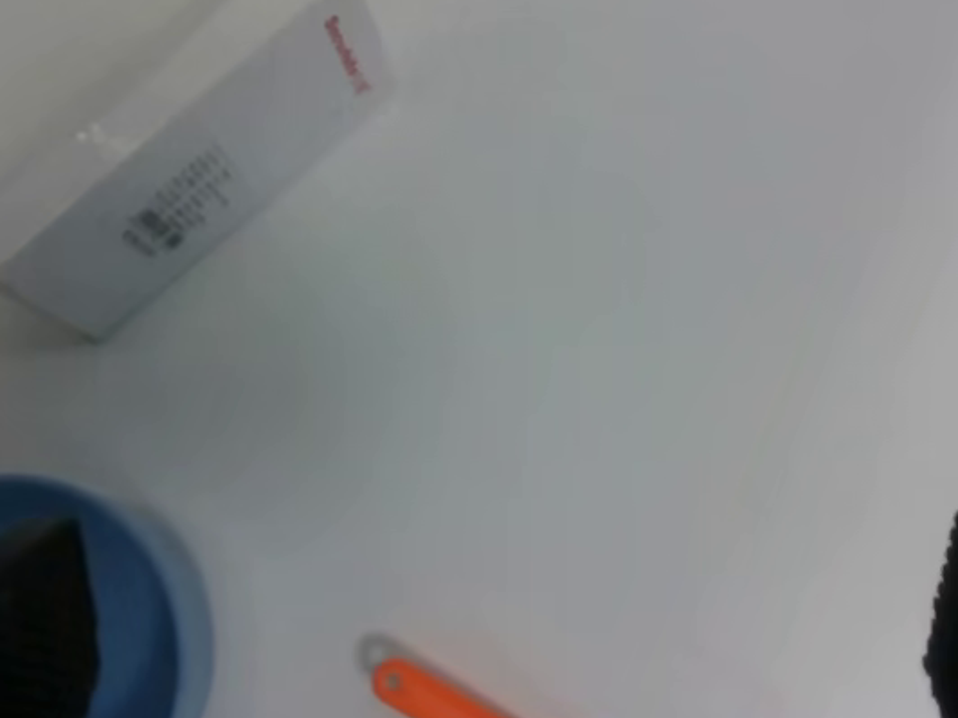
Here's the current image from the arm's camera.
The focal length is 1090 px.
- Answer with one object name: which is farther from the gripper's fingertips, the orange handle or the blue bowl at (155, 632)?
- the blue bowl
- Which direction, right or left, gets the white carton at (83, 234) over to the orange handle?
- right
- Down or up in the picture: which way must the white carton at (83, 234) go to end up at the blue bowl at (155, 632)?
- down
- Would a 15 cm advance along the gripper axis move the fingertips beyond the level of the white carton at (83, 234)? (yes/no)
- no
